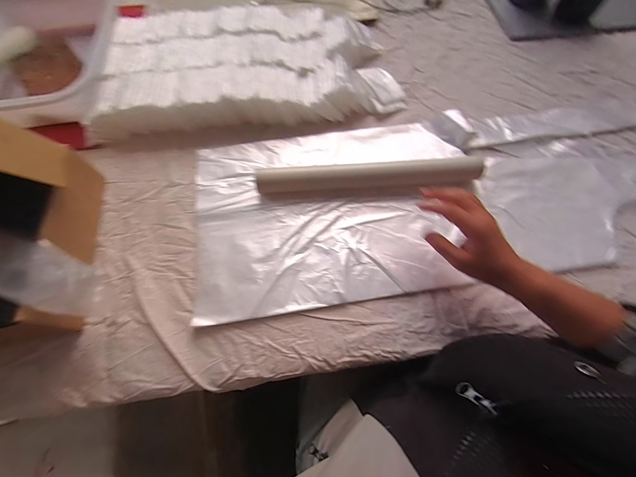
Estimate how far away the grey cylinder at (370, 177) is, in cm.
45.2
